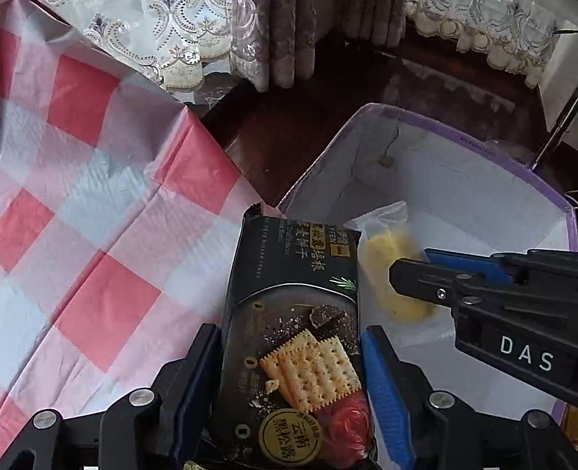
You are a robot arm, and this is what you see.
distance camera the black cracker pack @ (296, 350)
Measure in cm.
about 10.7 cm
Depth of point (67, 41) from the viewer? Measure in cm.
about 18.3 cm
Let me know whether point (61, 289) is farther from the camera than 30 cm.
no
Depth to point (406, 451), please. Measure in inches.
about 2.5 in
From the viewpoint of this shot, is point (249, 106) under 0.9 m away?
no
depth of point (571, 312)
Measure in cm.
about 8.1 cm
